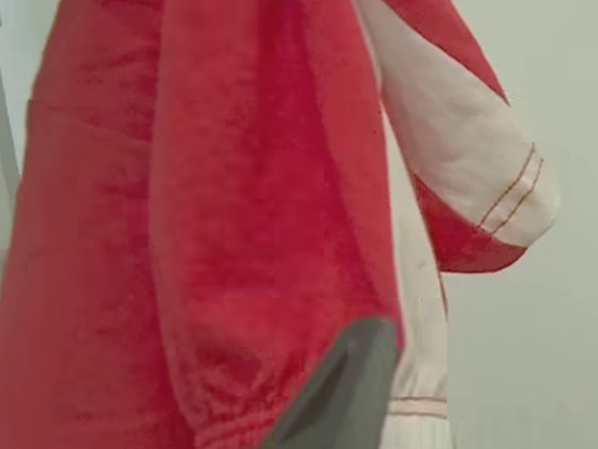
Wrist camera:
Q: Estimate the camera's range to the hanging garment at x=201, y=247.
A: Around 16.7 cm
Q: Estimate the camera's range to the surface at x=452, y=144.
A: Around 18.4 cm
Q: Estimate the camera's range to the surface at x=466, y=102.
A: Around 18.2 cm
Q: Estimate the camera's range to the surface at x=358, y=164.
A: Around 16.5 cm
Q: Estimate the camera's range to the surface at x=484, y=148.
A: Around 18.4 cm
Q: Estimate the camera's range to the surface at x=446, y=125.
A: Around 18.3 cm
